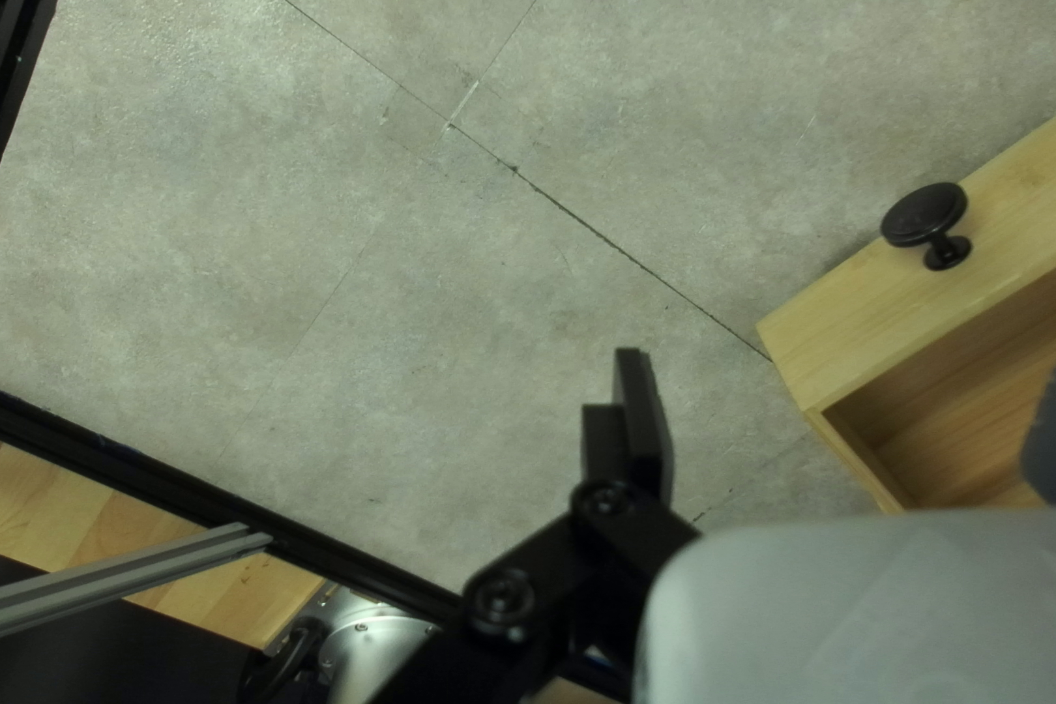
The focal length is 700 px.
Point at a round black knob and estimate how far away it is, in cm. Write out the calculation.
Pixel: (925, 214)
Endpoints: (921, 187), (928, 269)
Apparent size = √((928 - 921)² + (269 - 187)²) = 82 px
Real size ≈ 3.2 cm
Distance = focal length · real size / apparent size = 700 · 3.2 / 82 = 27.3 cm
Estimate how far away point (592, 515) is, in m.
0.103
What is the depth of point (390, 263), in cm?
39.4
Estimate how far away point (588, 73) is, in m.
0.342
